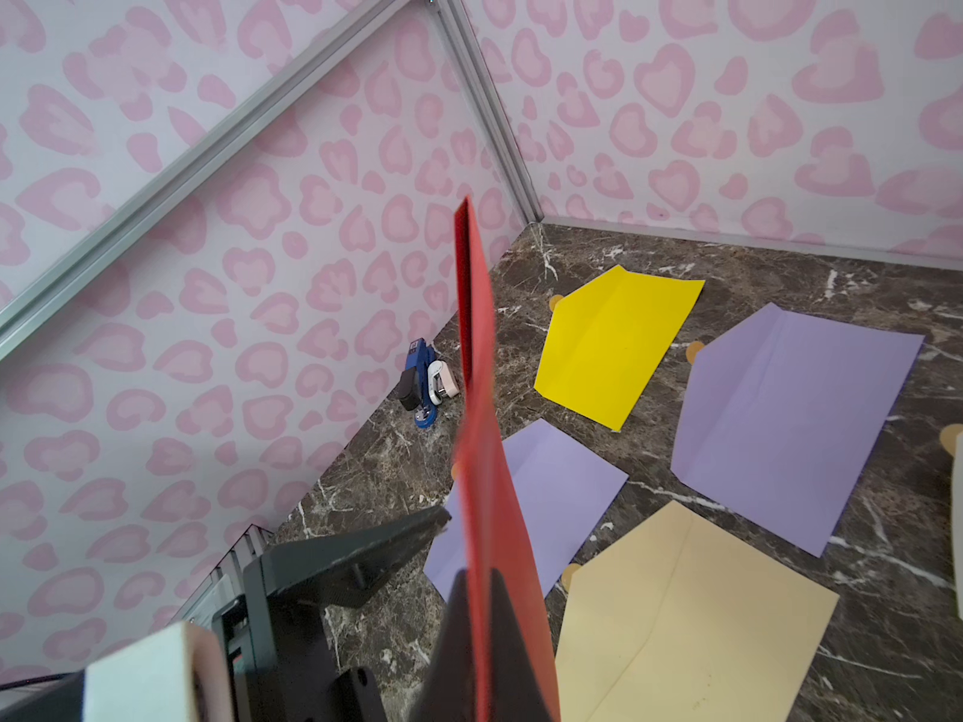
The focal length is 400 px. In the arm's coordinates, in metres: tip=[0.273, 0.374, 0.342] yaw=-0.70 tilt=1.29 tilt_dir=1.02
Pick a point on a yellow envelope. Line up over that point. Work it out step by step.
Yellow envelope: pixel (693, 625)
Where the gripper would land: below the picture
Gap right in the picture ~ 0.032 m
Gap up in the picture ~ 0.063 m
Picture right, in the arm's axes = (cos(yaw), sin(yaw)) = (cos(-0.70), sin(-0.70)) = (0.765, -0.644)
Picture up, in the arm's axes = (-sin(yaw), cos(yaw)) = (0.644, 0.765)
Move = gap right * picture right + gap up * picture up = 0.032 * (0.765, -0.644) + 0.063 * (0.644, 0.765) = (0.065, 0.028) m
New position = tip + move = (0.273, 0.374) + (0.065, 0.028) = (0.338, 0.402) m
Length of the move = sqrt(0.065**2 + 0.028**2) = 0.071 m
Lined up before the move (within 0.02 m)? 0.071 >= 0.02, so no
